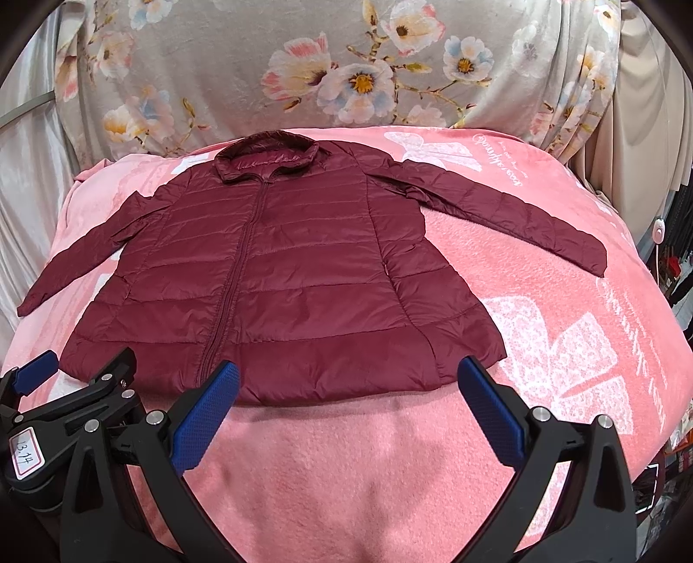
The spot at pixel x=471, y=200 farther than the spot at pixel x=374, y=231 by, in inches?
2.3
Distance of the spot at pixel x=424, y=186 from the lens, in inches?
17.0
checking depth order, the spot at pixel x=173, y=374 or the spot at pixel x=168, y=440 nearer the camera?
spot at pixel x=168, y=440
